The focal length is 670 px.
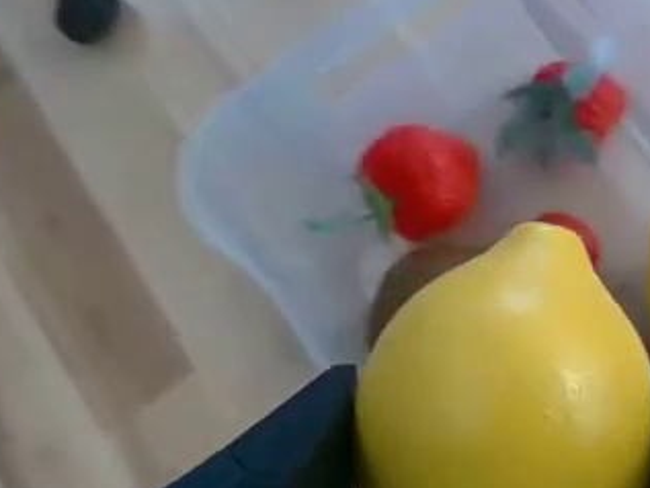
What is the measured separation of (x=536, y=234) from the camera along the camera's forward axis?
0.304 feet

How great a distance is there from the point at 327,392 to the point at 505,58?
0.635 ft

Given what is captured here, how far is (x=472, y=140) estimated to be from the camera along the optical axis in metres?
0.248

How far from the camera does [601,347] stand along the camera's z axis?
8.1cm

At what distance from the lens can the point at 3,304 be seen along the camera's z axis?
0.939ft

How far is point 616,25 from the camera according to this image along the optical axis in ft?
0.791

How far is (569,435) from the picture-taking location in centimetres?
7.5

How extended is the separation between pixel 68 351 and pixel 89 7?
134 mm

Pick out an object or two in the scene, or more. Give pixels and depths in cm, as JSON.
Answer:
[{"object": "lemon", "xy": [505, 421], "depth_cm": 7.6}]

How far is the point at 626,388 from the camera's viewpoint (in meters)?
0.079

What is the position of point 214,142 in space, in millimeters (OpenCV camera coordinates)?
(-41, -39, 274)

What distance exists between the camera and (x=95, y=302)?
27.5cm

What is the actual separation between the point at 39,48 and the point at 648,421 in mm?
294

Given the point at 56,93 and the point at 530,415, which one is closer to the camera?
the point at 530,415

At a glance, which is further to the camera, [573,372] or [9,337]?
[9,337]

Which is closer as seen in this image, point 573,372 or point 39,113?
point 573,372

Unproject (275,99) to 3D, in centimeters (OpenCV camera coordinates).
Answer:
(-1.7, -5.6, 27.0)

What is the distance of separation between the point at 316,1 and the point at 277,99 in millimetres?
43
